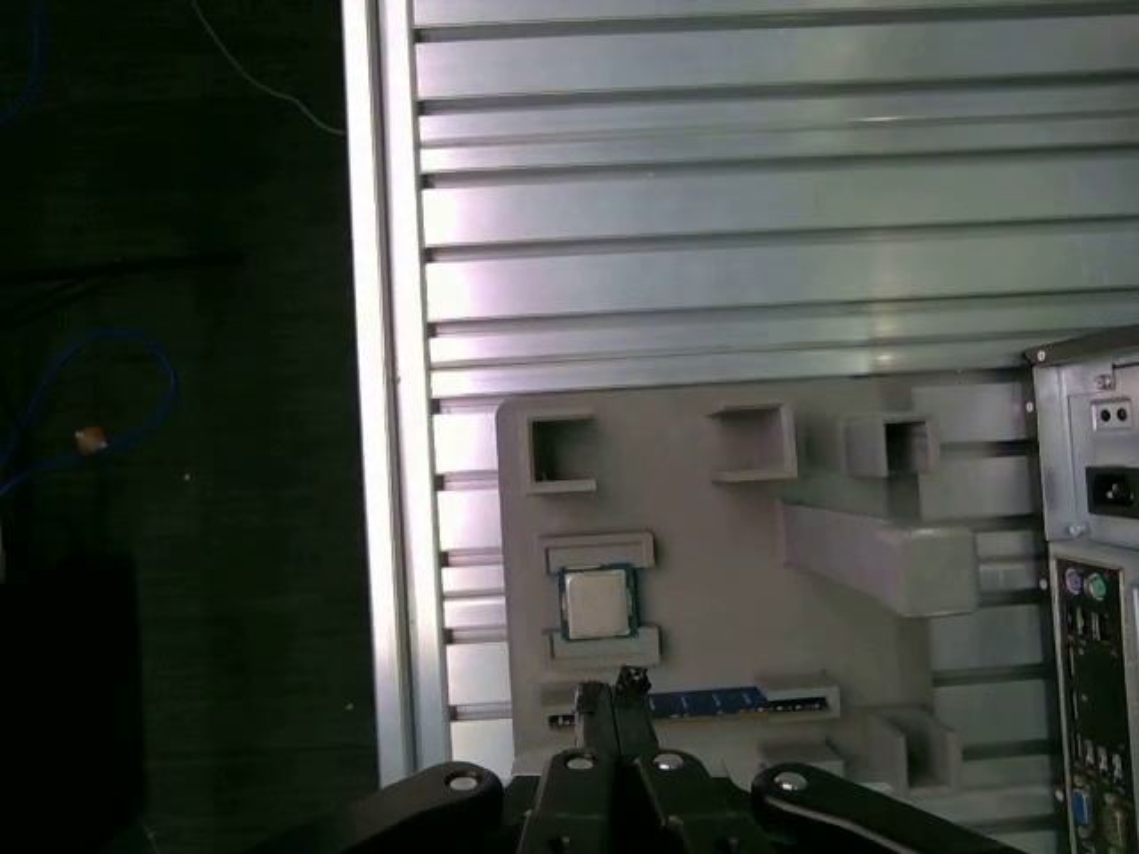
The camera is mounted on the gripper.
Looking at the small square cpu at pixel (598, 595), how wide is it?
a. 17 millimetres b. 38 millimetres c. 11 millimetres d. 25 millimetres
b.

